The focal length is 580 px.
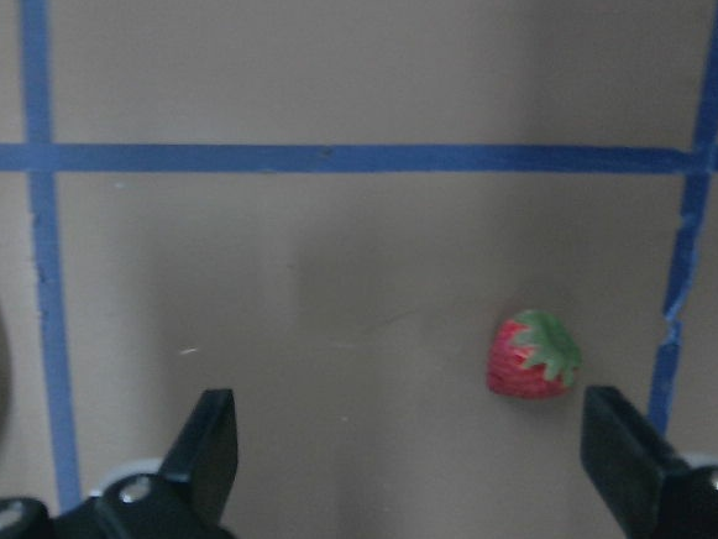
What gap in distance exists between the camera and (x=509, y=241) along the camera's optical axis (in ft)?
0.706

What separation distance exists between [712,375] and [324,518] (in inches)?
6.63

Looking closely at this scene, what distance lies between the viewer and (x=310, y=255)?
0.214m

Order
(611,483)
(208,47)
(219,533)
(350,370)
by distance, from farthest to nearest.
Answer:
(350,370) > (208,47) > (611,483) > (219,533)

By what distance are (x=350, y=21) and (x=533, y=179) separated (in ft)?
0.280

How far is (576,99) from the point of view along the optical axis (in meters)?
0.203

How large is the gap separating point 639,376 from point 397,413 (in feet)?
0.321

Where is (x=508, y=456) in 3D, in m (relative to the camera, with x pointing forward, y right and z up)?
(0.237, 0.061, -0.077)

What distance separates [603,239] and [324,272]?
0.346 ft

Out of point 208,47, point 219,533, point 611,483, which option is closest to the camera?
point 219,533

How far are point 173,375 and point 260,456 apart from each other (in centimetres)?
4.8

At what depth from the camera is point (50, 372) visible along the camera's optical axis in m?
0.222

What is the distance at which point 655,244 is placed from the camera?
0.711 feet

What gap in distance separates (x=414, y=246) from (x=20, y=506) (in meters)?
0.148

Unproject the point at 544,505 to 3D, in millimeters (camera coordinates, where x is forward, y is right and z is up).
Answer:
(243, 78, -99)

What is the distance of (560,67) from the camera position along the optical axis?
200mm

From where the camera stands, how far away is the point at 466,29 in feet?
0.645

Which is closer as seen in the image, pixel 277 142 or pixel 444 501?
pixel 277 142

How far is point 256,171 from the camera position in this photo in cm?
20.6

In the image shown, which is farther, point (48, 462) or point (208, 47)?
point (48, 462)

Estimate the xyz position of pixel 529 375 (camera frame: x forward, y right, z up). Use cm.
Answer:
(20.2, 6.0, -3.7)

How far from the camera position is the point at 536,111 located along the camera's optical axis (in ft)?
0.669

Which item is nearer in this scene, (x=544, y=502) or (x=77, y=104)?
(x=77, y=104)
